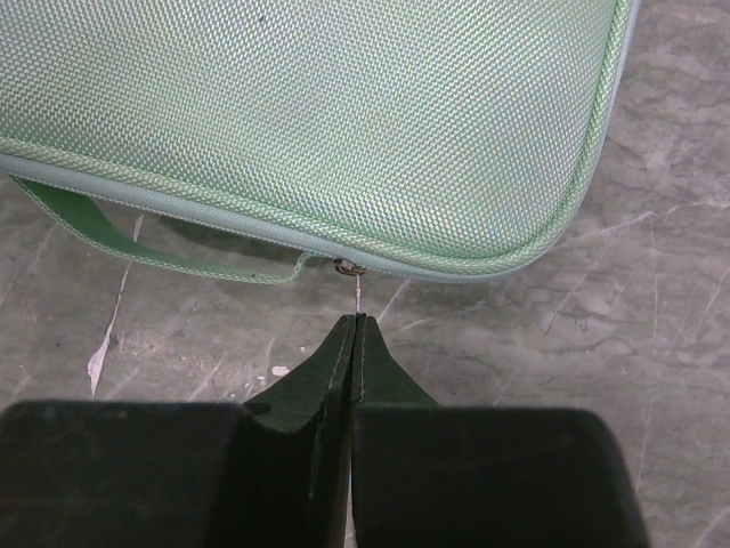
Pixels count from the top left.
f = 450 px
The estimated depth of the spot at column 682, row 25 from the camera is 24.5cm.
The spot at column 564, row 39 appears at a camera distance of 13.7cm.
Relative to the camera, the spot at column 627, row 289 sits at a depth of 24.1cm.
